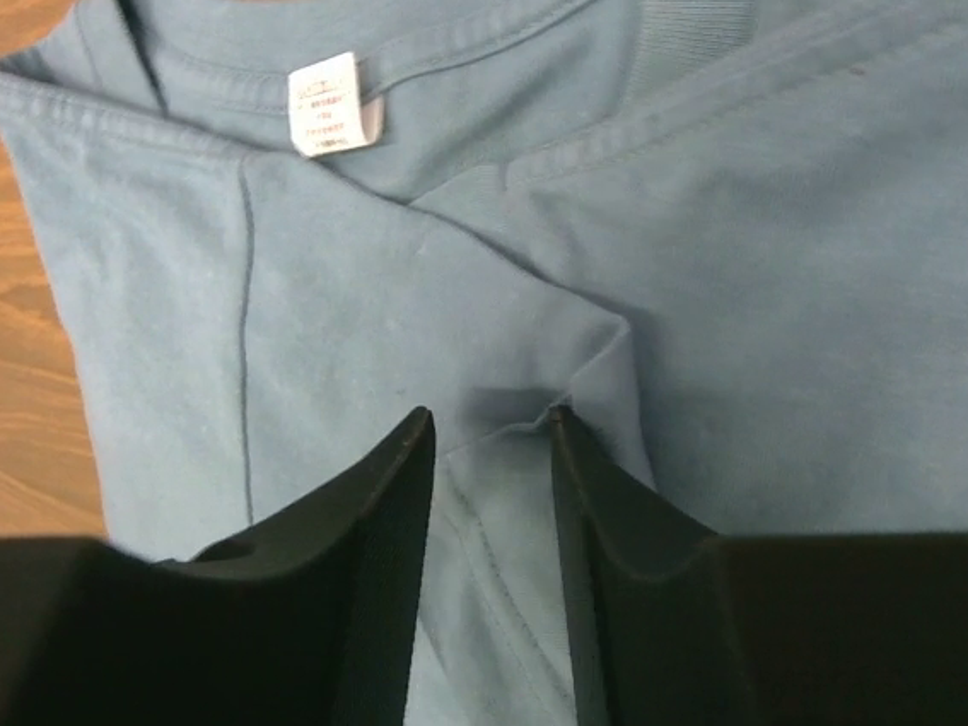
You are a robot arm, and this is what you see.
With respect to the fingers, the dusty blue-grey t-shirt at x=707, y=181 is located on the right.
In the gripper's forward direction, the gap from the tips to the dusty blue-grey t-shirt measures 24 mm.
